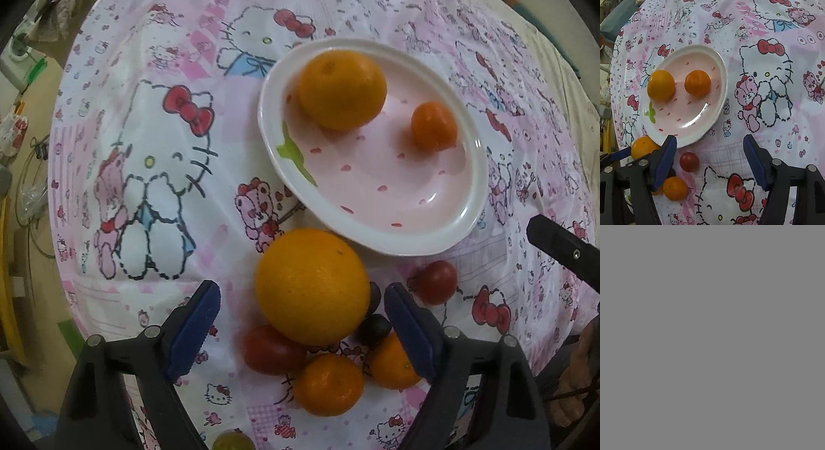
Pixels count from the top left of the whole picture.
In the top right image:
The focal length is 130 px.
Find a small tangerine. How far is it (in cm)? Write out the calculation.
Position in the image: (697, 83)
Opposite edges: (688, 73), (708, 94)
Span in the image = √((708 − 688)² + (94 − 73)²) = 29 px
Physical span ≈ 4.6 cm
Depth = focal length × physical span ÷ span in the image = 130 × 4.6 ÷ 29 = 20.6 cm
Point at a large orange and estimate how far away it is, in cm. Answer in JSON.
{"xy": [643, 149], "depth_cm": 19.8}
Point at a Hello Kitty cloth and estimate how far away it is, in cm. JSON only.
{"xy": [788, 69], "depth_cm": 15.0}
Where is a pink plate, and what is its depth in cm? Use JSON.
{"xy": [715, 116], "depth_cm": 17.2}
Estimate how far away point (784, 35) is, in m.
0.164
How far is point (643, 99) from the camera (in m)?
0.282
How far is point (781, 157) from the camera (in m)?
0.131
